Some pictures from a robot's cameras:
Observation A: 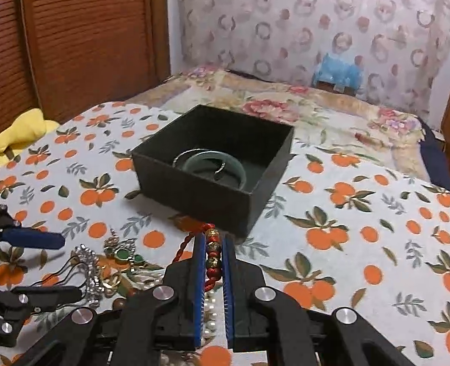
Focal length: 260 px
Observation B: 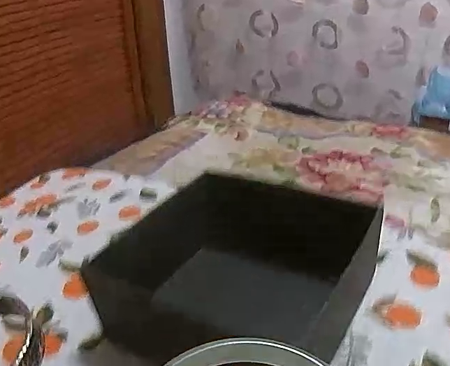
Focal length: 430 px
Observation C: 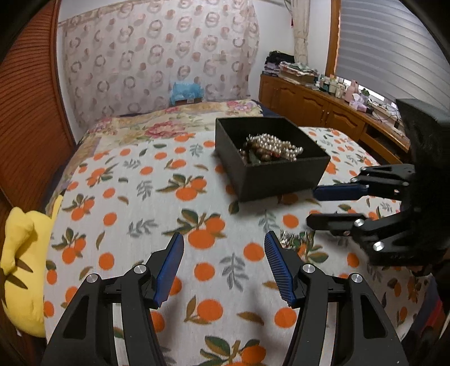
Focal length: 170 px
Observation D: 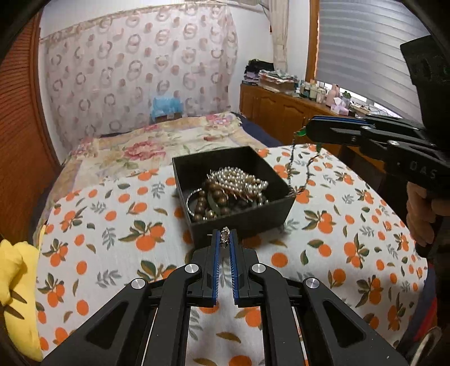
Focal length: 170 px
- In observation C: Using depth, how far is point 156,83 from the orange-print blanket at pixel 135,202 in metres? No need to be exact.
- 1.94 metres
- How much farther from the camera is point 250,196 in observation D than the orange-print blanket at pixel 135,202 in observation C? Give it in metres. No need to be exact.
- 0.05 metres
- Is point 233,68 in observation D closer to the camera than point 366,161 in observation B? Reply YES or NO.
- NO
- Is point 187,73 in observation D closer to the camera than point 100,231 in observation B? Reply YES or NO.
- NO
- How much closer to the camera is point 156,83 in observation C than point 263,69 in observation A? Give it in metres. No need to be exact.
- 0.47 metres
